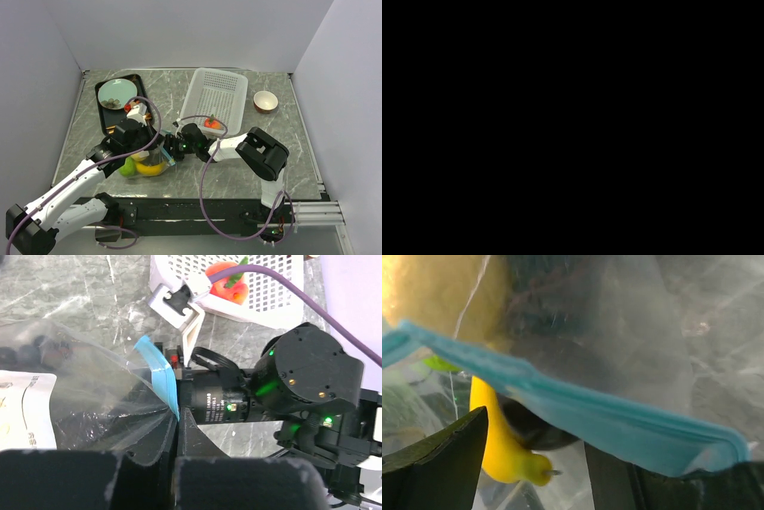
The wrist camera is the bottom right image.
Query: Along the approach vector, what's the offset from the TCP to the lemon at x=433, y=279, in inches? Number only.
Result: 1.8
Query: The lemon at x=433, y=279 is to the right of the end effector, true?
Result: nope
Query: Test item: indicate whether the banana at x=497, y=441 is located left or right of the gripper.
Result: left
